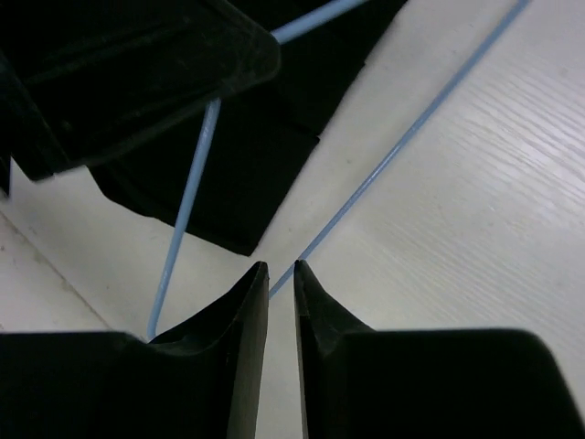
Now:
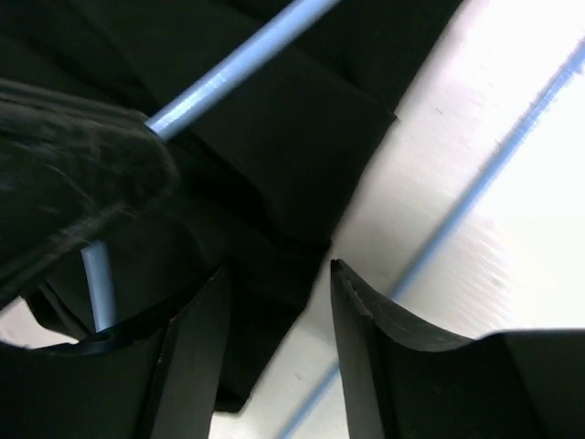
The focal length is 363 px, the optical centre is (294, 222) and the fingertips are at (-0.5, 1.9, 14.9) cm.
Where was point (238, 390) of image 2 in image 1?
[250, 237]
